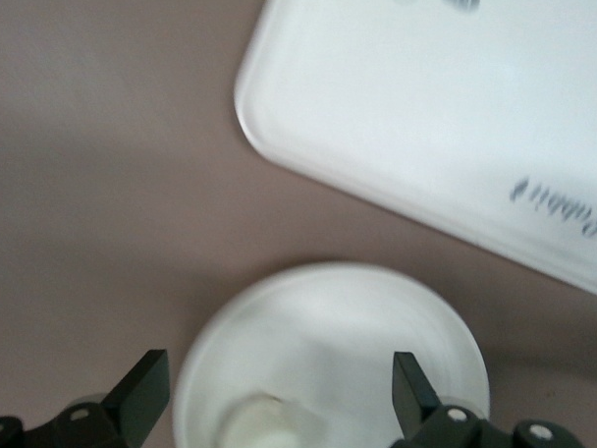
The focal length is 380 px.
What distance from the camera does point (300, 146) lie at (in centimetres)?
23.1

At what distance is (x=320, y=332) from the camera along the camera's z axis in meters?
0.243

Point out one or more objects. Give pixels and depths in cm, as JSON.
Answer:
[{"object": "small cream bun", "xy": [261, 431], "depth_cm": 23.6}, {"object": "plate", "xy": [380, 306], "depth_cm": 24.0}]

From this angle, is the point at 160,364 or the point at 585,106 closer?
the point at 160,364

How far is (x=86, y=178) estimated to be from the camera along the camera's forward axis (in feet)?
0.754

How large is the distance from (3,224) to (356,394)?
0.246 meters

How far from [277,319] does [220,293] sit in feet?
0.134

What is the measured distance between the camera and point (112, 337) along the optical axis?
0.242 metres

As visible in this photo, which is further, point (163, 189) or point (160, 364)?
point (163, 189)

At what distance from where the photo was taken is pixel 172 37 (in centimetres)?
22.5

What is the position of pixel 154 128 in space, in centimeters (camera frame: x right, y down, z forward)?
(-8.6, -5.7, 23.0)

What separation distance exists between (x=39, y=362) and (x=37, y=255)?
0.069 metres

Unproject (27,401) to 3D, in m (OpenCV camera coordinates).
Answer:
(-0.173, 0.114, 0.243)

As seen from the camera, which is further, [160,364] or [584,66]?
[584,66]

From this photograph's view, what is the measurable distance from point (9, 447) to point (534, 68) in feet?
1.004

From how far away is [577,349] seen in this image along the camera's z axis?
26.9cm

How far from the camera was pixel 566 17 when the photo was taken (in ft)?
0.777

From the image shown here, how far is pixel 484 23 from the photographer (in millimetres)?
232
